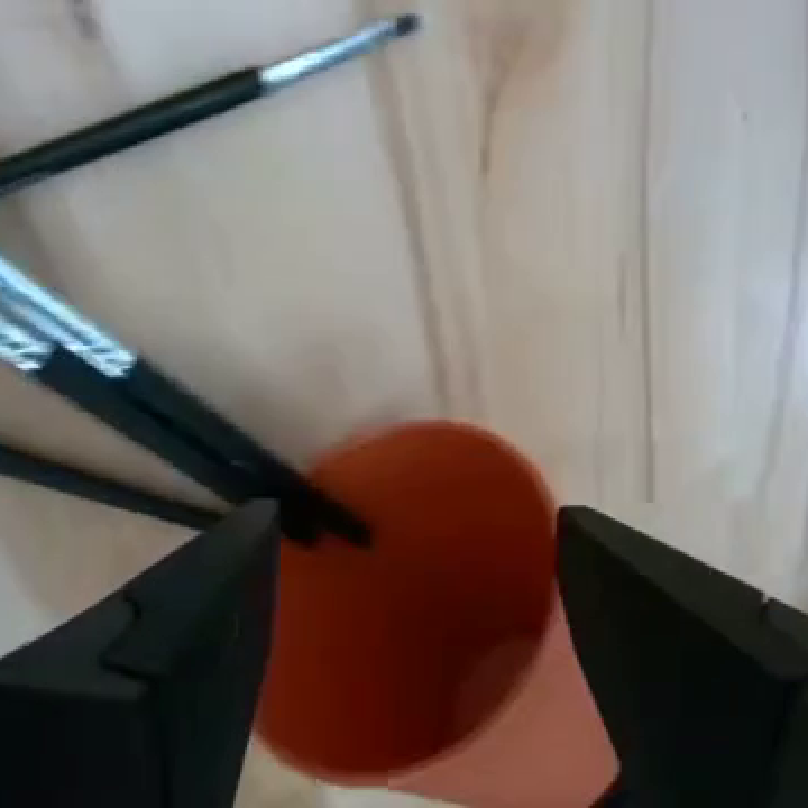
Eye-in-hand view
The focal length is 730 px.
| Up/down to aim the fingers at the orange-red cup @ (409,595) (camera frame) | down |
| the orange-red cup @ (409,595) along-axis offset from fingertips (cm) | 6.8 |
